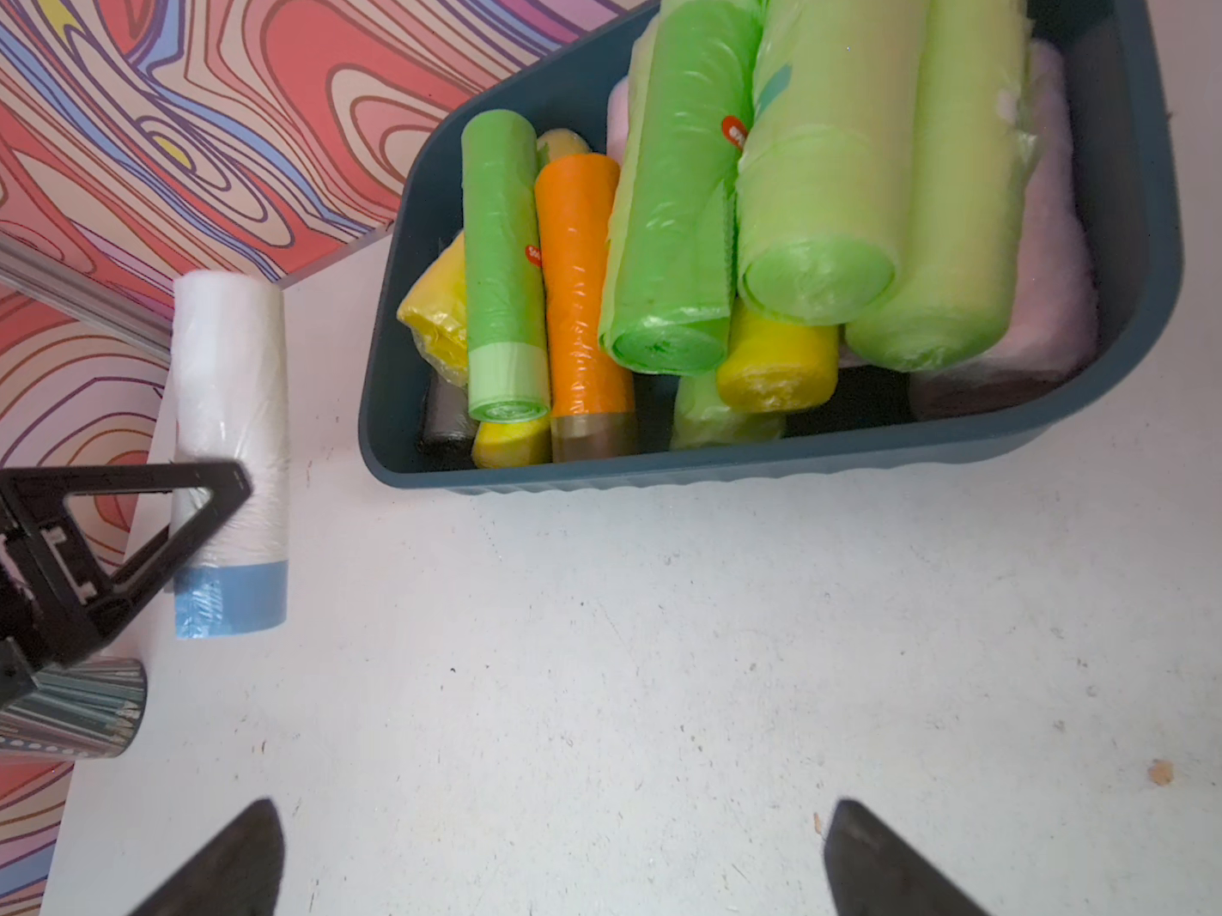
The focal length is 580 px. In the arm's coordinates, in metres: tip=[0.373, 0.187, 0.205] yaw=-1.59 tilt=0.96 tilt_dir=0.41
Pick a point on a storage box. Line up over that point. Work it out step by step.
Storage box: at (736, 465)
Where the gripper would land: (784, 785)
Offset right in the image ≈ 0.011 m (as if seen from straight overhead; perspective puts the point's pixel left of the landing spot)
Offset up in the image ≈ 0.108 m
Image right, in the arm's axes = (cos(yaw), sin(yaw)) = (cos(-1.59), sin(-1.59)) = (-0.019, -1.000)
Image up, in the arm's axes = (-sin(yaw), cos(yaw)) = (1.000, -0.019)
Move = offset right × image right + offset up × image up = 0.011 × (-0.019, -1.000) + 0.108 × (1.000, -0.019) = (0.108, -0.013) m
Target = tip + move = (0.373, 0.187) + (0.108, -0.013) = (0.481, 0.174) m
Distance to move = √(0.108² + (-0.013)²) = 0.109 m
Lined up before the move (within 0.02 m)? 0.109 ≥ 0.02, so no
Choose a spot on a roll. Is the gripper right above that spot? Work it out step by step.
Roll: at (227, 373)
Where the gripper would land: (784, 785)
Offset right in the image ≈ -0.178 m
Offset up in the image ≈ 0.154 m
Image right, in the arm's axes = (cos(yaw), sin(yaw)) = (cos(-1.59), sin(-1.59)) = (-0.019, -1.000)
Image up, in the arm's axes = (-sin(yaw), cos(yaw)) = (1.000, -0.019)
Move = offset right × image right + offset up × image up = -0.178 × (-0.019, -1.000) + 0.154 × (1.000, -0.019) = (0.157, 0.175) m
Target = tip + move = (0.373, 0.187) + (0.157, 0.175) = (0.530, 0.362) m
Distance to move = √(0.157² + 0.175²) = 0.235 m
Lined up (within 0.02 m)? 0.235 ≥ 0.02, so no
